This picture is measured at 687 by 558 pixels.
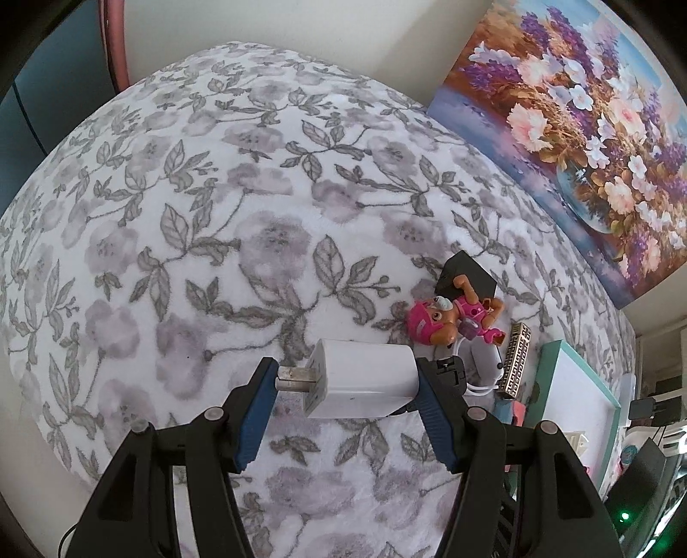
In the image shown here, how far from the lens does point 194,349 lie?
6.78 inches

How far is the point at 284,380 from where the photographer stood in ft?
0.346

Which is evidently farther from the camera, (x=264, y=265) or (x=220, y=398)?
(x=264, y=265)

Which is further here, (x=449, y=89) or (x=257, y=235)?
(x=449, y=89)

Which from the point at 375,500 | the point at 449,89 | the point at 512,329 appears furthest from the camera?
the point at 449,89

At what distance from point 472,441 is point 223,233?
22.3cm

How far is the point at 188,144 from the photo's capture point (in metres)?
0.230

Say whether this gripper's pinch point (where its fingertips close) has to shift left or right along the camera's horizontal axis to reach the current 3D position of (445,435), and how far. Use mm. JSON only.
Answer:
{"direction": "right", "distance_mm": 33}

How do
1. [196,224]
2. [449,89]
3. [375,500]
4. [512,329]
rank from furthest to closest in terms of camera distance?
[449,89] → [512,329] → [196,224] → [375,500]

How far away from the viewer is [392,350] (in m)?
0.113

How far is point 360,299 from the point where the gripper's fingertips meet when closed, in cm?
9.2

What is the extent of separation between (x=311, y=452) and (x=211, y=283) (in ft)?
0.495

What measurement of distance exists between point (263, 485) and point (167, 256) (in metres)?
0.200

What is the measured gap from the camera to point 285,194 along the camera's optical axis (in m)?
0.232

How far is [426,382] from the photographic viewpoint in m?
0.097

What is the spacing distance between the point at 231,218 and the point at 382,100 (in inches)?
12.54

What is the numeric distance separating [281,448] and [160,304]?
14.6cm

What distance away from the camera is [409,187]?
0.891ft

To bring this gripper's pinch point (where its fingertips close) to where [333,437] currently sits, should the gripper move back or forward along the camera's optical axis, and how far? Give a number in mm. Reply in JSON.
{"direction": "forward", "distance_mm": 45}

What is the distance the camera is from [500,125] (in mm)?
297

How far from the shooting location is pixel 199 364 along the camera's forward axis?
0.557 feet

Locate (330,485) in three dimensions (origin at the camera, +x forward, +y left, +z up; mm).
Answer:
(161, 9, -144)

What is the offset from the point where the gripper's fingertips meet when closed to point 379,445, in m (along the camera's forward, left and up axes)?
(0.049, -0.029, -0.082)

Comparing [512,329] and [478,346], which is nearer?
[478,346]

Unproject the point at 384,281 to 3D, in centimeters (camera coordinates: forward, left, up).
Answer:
(22.6, -3.7, 1.2)

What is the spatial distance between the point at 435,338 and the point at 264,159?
237 mm

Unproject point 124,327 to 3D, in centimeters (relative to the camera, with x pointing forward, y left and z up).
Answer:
(16.1, 17.8, -2.7)
